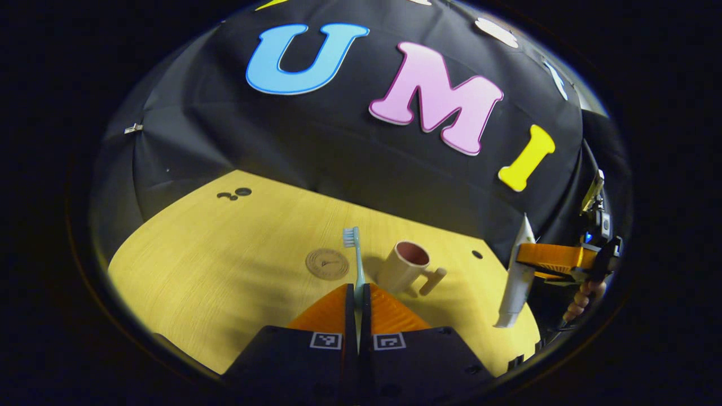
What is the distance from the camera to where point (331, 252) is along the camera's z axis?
15.73 inches

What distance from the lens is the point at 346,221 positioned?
541 mm

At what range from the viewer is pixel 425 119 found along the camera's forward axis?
402mm

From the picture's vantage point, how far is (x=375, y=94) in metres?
0.367

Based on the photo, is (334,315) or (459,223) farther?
(459,223)

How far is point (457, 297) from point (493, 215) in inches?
17.59

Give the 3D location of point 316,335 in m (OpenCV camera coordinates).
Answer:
(-0.020, 0.068, 0.062)

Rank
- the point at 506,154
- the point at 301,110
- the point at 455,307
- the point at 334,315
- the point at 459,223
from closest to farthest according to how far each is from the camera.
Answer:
the point at 334,315, the point at 455,307, the point at 301,110, the point at 506,154, the point at 459,223

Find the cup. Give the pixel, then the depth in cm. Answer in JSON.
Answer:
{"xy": [403, 265], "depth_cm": 29.6}

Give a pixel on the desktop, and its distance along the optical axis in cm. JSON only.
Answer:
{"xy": [225, 270], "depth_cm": 24.1}

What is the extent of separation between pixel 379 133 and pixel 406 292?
44.8 centimetres

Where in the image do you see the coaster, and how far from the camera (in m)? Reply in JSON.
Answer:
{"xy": [327, 264], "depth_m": 0.363}

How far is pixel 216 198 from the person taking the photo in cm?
39.4

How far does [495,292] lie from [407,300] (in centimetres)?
37.7

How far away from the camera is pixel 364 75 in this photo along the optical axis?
333 mm

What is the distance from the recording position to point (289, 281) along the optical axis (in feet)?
0.955

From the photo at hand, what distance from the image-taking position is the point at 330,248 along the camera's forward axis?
409mm

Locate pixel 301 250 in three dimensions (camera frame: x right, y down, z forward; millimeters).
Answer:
(-130, 108, 375)

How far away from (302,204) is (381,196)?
25.5 cm

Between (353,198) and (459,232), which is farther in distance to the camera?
(459,232)
